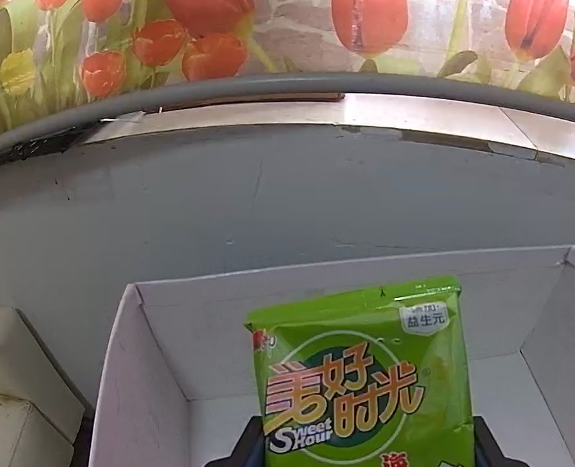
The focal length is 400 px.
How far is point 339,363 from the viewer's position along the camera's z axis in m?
0.10

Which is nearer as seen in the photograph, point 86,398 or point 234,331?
point 234,331

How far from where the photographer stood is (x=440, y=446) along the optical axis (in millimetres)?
87

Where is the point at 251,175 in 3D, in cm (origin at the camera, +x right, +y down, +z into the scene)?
(-3.8, -6.0, 40.3)

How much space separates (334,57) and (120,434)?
30.1cm

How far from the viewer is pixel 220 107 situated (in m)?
0.42

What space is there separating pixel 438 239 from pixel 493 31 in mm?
231

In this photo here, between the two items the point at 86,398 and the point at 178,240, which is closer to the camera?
the point at 178,240

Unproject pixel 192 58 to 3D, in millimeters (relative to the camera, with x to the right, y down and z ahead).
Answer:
(-86, -152, 309)

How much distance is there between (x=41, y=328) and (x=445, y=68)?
0.72 metres

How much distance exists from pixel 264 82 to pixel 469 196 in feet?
0.76

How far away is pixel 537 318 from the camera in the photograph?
25.0cm

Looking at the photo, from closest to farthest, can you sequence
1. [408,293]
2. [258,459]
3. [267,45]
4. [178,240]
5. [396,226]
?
1. [258,459]
2. [408,293]
3. [267,45]
4. [396,226]
5. [178,240]

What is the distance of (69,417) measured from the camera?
0.70 metres

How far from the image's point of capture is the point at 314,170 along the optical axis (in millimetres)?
390

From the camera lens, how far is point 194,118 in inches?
15.78

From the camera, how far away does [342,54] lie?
0.994 ft

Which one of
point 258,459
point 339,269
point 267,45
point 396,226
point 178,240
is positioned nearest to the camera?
point 258,459

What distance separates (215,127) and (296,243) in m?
0.16

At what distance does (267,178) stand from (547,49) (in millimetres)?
298

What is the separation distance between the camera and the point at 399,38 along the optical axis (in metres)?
0.29

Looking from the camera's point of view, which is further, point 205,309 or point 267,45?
point 267,45

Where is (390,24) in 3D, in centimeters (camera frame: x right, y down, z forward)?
(7.2, -17.6, 28.4)
